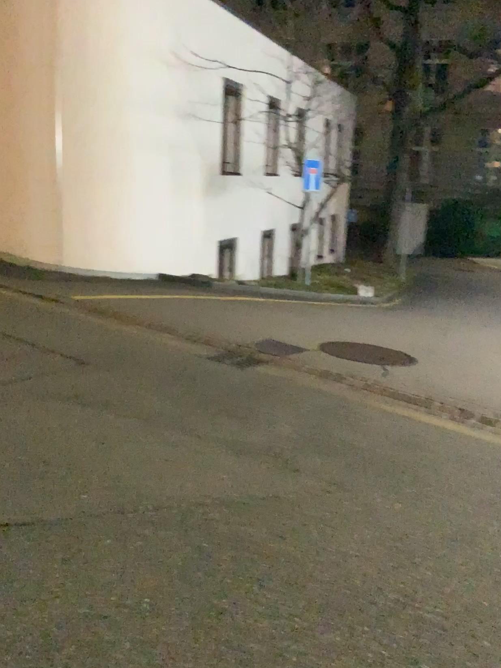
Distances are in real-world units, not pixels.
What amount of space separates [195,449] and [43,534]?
3.96 feet

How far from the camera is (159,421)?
4322mm

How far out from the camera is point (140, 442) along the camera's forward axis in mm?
3963

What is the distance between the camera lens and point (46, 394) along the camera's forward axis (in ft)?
15.1

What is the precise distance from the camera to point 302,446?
412 centimetres

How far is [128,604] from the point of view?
2513mm

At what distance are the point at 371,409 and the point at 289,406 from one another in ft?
2.04

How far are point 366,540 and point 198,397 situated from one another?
6.71 feet

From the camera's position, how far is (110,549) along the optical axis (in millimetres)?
2841

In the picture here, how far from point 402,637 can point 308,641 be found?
14.4 inches

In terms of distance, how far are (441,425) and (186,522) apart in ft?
7.56

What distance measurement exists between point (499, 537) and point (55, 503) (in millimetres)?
2172

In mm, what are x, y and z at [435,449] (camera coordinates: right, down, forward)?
(1202, 748, 4235)

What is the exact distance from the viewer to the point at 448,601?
8.87 feet

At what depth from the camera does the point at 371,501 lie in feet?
11.4

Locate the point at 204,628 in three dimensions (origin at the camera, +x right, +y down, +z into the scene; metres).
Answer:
(-0.17, 1.08, 2.42)

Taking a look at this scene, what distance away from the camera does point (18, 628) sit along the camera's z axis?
235 centimetres

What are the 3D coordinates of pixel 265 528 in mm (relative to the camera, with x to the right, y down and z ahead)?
(71, 924, 3124)
